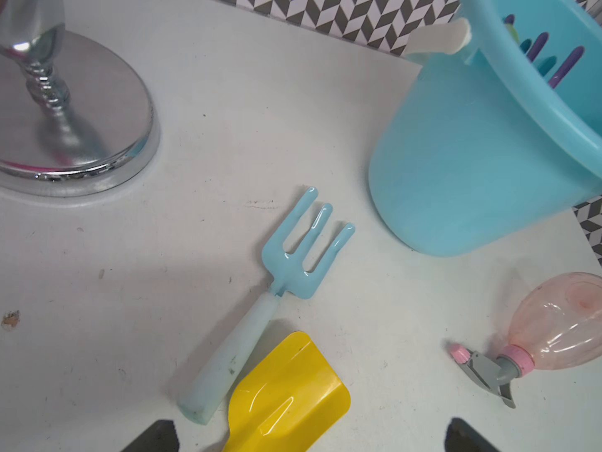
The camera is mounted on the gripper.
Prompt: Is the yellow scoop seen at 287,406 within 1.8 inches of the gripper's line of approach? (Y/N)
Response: N.

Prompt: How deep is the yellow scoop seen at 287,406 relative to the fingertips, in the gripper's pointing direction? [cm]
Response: It's 8.7 centimeters.

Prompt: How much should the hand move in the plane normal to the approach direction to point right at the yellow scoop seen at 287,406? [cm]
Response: The gripper should go 0.3 centimeters to the left and 10.6 centimeters down.

